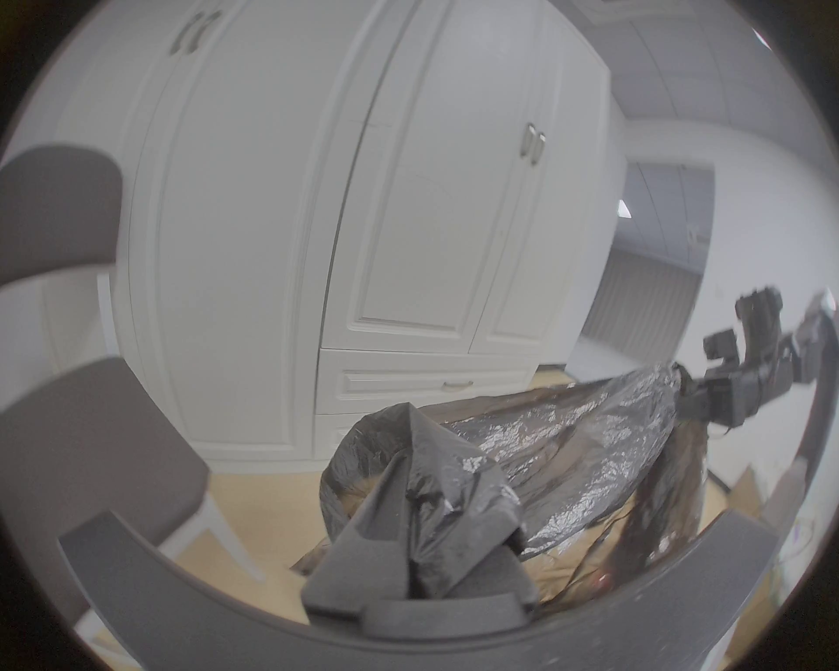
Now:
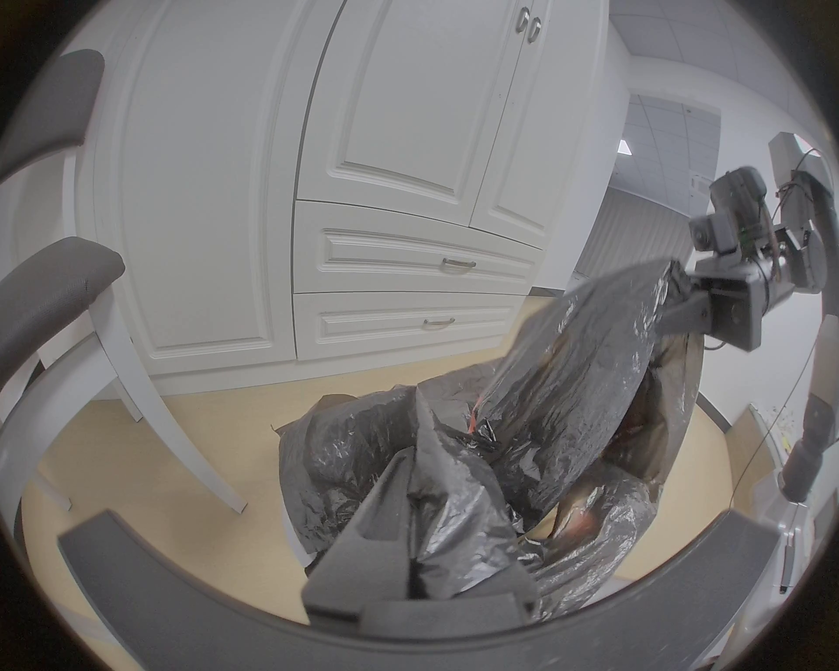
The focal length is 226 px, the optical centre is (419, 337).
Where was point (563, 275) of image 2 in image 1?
[567, 348]
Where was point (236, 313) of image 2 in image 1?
[265, 425]
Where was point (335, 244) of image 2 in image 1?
[352, 380]
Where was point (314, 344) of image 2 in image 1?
[329, 449]
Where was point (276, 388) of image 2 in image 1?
[293, 478]
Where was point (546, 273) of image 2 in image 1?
[549, 352]
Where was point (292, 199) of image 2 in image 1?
[318, 348]
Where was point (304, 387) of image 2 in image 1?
[317, 479]
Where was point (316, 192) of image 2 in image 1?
[337, 343]
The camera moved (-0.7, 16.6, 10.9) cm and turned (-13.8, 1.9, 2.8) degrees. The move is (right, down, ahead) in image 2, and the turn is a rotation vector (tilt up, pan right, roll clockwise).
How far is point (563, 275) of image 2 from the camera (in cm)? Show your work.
In image 1: (567, 348)
Lens distortion: too large to triangulate
Estimated depth ≈ 195.2 cm
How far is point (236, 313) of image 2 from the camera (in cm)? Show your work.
In image 1: (265, 425)
Lens distortion: too large to triangulate
Estimated depth ≈ 38.2 cm
